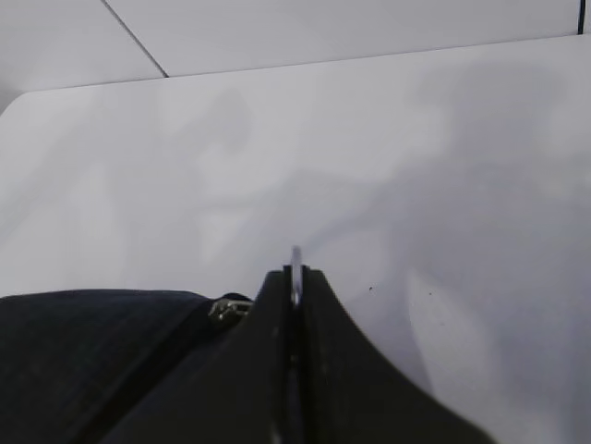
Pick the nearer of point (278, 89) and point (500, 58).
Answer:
point (500, 58)
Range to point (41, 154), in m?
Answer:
~0.544 m
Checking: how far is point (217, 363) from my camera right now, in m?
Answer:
~0.076 m
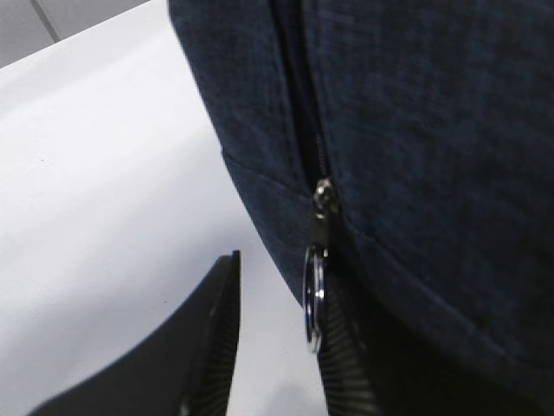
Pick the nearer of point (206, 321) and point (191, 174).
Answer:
point (206, 321)
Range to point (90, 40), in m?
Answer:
~0.563 m
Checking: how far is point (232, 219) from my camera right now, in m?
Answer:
~0.244 m
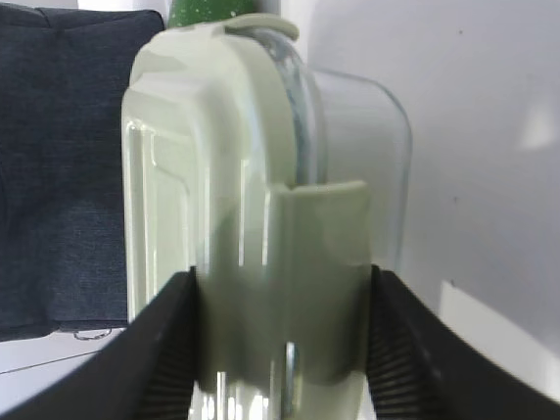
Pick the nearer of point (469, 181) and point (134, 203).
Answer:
point (469, 181)
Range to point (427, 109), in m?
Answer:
~0.126 m
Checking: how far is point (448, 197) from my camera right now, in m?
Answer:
~0.123 m
